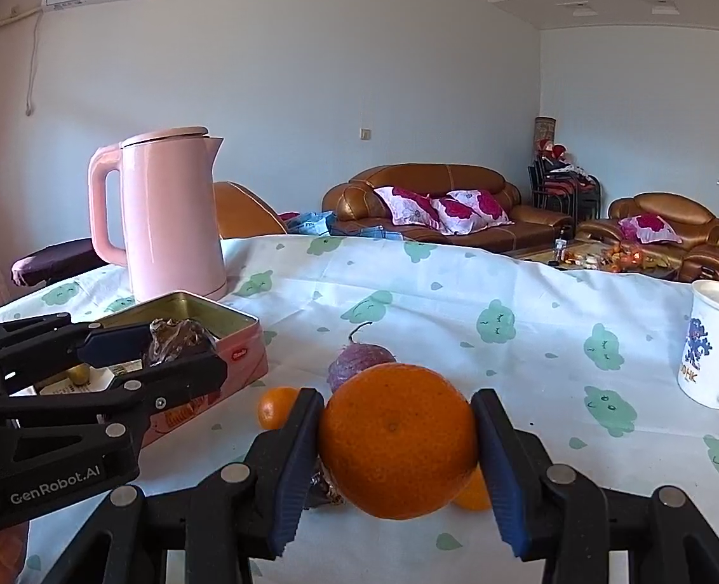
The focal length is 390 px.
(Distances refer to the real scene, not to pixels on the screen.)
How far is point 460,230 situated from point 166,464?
2.642m

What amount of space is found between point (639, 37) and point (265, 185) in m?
4.181

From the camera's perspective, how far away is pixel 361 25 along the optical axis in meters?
2.645

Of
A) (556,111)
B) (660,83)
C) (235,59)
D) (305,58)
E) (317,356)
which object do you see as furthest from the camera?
(556,111)

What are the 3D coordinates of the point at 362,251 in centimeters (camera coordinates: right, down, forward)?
(0.4, -5.3, 51.3)

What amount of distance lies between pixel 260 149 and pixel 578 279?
2.551 meters

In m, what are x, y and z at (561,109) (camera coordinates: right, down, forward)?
(2.348, -2.191, 3.809)

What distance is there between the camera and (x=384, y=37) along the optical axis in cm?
278.1

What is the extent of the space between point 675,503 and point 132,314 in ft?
1.405

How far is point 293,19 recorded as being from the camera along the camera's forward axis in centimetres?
235.1

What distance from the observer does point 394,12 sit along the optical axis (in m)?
2.746

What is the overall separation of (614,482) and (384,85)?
330.6 centimetres

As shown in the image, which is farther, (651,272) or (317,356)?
(651,272)

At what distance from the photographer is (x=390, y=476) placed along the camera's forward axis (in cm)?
8.9

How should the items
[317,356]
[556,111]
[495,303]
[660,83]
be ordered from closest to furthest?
[317,356] → [495,303] → [660,83] → [556,111]

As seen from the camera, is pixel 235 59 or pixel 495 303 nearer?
pixel 495 303

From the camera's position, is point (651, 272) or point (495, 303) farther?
point (651, 272)

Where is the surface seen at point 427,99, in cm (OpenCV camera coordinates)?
(58.0, -174.3, 318.4)

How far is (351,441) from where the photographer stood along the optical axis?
96 millimetres

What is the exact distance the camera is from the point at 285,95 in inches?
99.43

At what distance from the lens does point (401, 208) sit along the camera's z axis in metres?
2.566

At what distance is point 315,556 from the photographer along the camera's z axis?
0.161 meters

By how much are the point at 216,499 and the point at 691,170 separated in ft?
14.542
